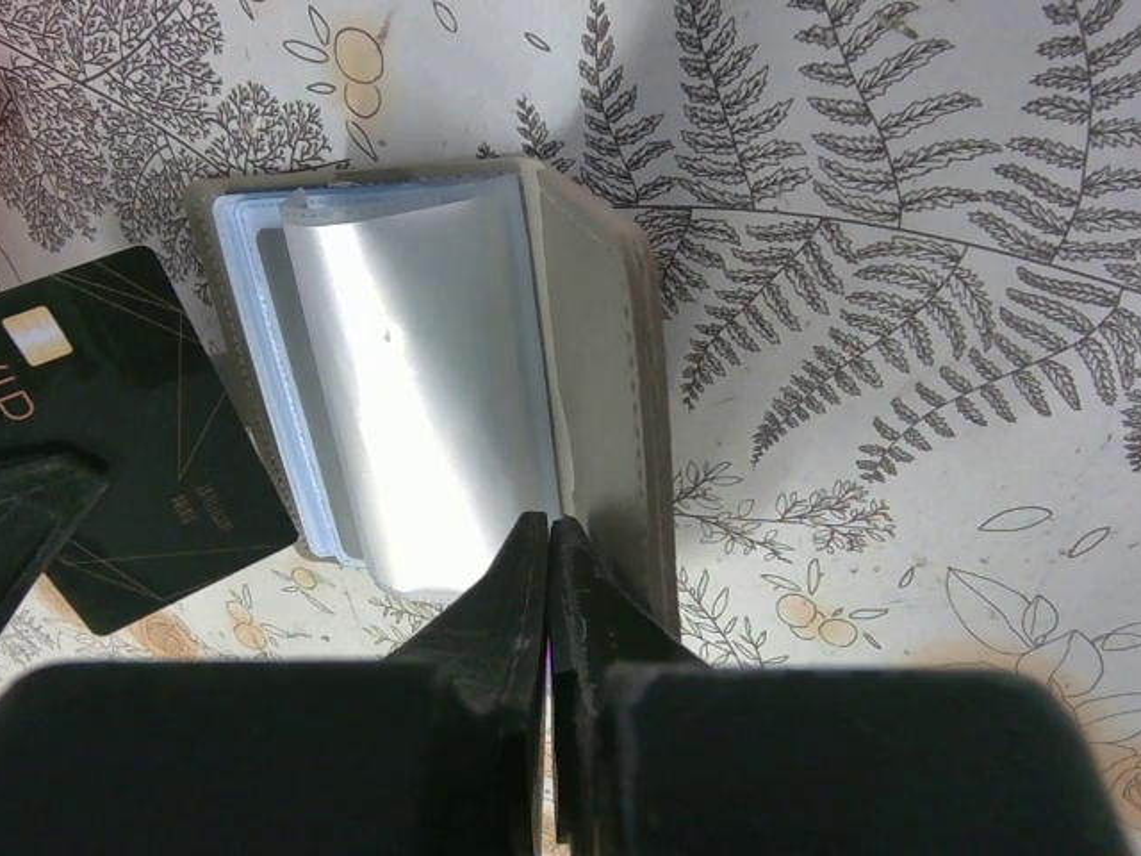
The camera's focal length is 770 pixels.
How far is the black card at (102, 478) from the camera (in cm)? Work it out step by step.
True size ≈ 8.2 cm
Edge pixels: (6, 291), (168, 605)
Size in the image = √((168 − 6)² + (605 − 291)²) = 353 px
Distance = focal length × true size / size in the image = 770 × 8.2 / 353 = 17.9 cm
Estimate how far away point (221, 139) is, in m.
0.168
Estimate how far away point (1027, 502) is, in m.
0.147
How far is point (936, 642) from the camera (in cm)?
16.8
